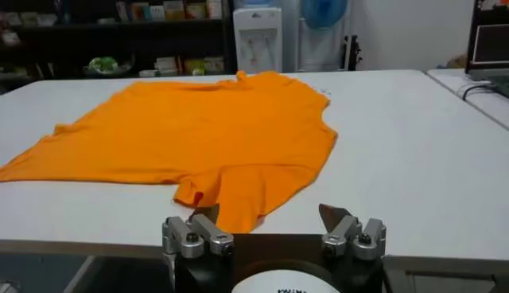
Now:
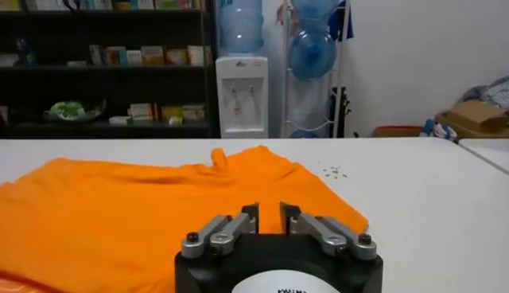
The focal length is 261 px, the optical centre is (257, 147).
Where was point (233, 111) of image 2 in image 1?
[250, 62]
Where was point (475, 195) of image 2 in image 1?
[415, 101]
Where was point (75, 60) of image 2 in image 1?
[105, 17]
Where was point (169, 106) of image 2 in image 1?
[191, 59]
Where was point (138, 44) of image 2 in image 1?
[160, 0]
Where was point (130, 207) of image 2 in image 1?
[186, 111]
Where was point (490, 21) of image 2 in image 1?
out of view
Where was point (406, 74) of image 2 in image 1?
[419, 20]
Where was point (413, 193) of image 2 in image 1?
[373, 101]
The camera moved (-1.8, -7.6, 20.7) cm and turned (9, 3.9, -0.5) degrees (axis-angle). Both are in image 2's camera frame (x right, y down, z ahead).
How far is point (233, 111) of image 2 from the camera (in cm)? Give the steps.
Match in image 1: (250, 62)
Lens distortion: small
Corrected for the turn = (250, 62) rotated by (-9, -3.9, 0.5) degrees = (233, 105)
Parallax in y = 105 - 111 = -6 px, too small to triangulate
Estimated depth: about 160.4 cm
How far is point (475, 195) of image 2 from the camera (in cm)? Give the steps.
Match in image 1: (415, 101)
Lens distortion: small
Corrected for the turn = (415, 101) rotated by (-9, -3.9, 0.5) degrees = (390, 145)
Parallax in x = 390 - 475 = -85 px
Pixels from centre = 390 - 257 = 133 px
Depth = (focal length * move right - pixels from centre * move ahead) / parallax = (261 * (-1.8) - 133 * 20.7) / (-85) = (-469.8 - 2753.1) / (-85) = -3222.9 / (-85) = 37.9 cm
